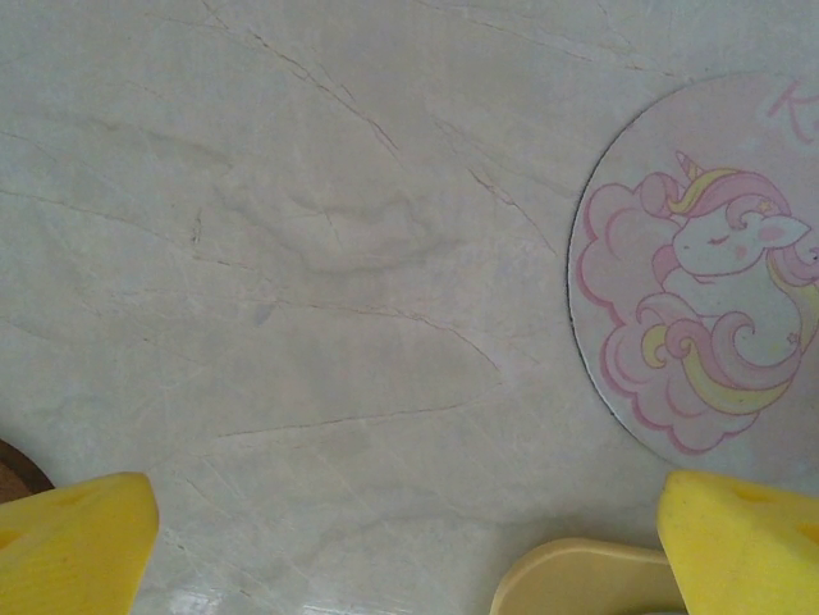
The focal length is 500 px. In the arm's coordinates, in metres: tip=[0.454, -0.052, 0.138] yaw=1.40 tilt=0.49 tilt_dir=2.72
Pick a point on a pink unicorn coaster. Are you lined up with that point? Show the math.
Pink unicorn coaster: at (695, 250)
Spot straight below the gripper: (367, 401)
Offset right in the image ≈ 0.143 m
Offset up in the image ≈ 0.063 m
Image right, in the arm's axes = (cos(yaw), sin(yaw)) = (cos(1.40), sin(1.40)) = (0.170, 0.985)
Image up, in the arm's axes = (-sin(yaw), cos(yaw)) = (-0.985, 0.170)
Move = offset right × image right + offset up × image up = 0.143 × (0.170, 0.985) + 0.063 × (-0.985, 0.170) = (-0.038, 0.152) m
Target = tip + move = (0.454, -0.052) + (-0.038, 0.152) = (0.416, 0.100) m
Length of the move = √((-0.038)² + 0.152²) = 0.157 m
Lined up (within 0.02 m)? 0.157 ≥ 0.02, so no
